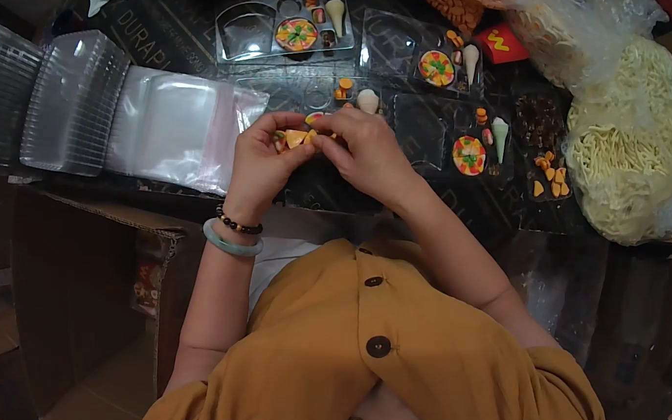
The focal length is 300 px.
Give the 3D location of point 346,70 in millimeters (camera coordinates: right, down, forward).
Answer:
(18, -197, 394)

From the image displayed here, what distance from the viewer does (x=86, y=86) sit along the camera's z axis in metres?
0.270

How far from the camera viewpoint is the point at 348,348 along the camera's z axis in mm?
224

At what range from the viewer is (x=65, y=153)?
0.267 meters

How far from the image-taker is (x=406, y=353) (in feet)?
0.695

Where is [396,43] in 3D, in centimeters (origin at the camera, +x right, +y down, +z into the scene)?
(9.6, -25.1, 39.9)

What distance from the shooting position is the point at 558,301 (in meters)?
0.717

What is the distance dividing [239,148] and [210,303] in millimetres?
175

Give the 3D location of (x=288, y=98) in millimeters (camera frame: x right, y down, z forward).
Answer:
(-63, -152, 387)

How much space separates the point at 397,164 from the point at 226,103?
235 mm

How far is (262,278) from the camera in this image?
0.474 m

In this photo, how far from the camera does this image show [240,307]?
0.327 metres

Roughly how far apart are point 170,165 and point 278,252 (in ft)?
0.741

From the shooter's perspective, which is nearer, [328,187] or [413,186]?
[413,186]

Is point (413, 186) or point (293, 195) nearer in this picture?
point (413, 186)

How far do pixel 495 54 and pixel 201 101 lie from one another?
1.523ft

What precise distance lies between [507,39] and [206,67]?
483 millimetres

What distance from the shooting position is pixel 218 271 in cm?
30.6

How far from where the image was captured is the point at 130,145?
35.9 cm

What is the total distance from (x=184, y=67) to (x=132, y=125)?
11.7 centimetres
